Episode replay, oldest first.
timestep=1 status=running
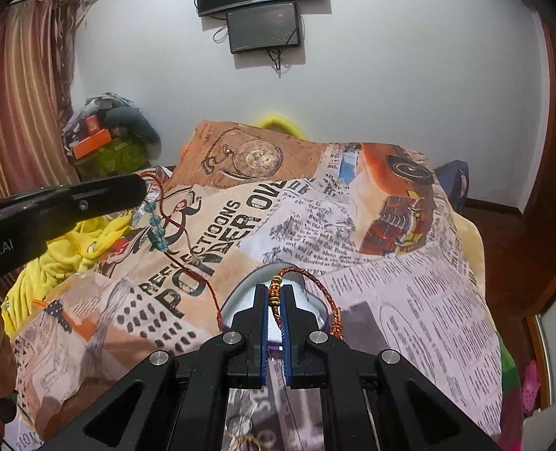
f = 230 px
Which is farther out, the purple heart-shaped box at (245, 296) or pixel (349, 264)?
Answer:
pixel (349, 264)
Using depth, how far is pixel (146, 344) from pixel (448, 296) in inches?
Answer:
13.0 inches
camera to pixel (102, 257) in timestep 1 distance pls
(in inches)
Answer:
16.7 inches
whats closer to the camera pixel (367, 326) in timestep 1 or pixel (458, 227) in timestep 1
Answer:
pixel (367, 326) in timestep 1
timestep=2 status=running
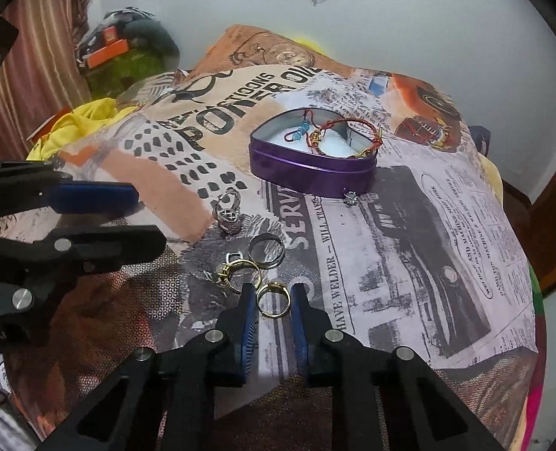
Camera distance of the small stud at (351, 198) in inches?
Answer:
6.6 inches
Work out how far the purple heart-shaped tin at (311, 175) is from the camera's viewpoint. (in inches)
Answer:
6.4 inches
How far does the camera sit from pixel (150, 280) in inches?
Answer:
4.1 inches
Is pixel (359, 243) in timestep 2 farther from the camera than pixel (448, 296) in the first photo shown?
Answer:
no
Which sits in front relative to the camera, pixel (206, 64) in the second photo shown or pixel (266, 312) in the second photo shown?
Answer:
pixel (266, 312) in the second photo shown
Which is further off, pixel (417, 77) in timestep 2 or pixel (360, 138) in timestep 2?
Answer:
pixel (417, 77) in timestep 2
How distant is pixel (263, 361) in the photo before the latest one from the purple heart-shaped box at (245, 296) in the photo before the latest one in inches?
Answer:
6.6 inches
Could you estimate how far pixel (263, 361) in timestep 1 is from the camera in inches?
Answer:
2.8 inches
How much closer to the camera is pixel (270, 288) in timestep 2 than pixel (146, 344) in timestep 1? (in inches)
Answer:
2.1 inches
